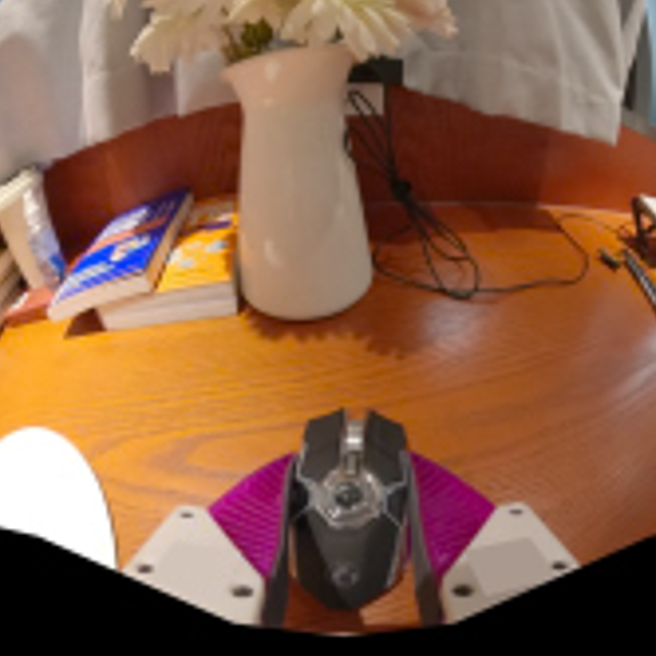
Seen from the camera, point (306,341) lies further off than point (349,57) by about 10.8cm.
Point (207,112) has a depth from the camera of 36.3cm.
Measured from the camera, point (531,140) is 42.3cm away.
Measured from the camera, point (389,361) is 26.6cm away.
